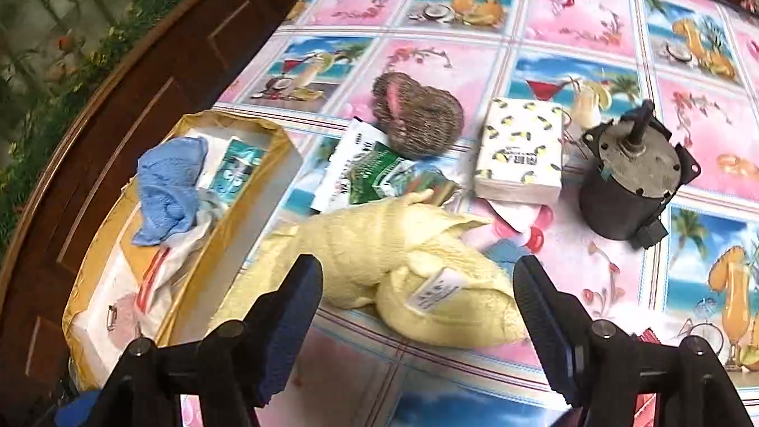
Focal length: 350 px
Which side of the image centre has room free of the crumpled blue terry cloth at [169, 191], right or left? right
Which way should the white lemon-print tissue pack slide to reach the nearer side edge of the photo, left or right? right
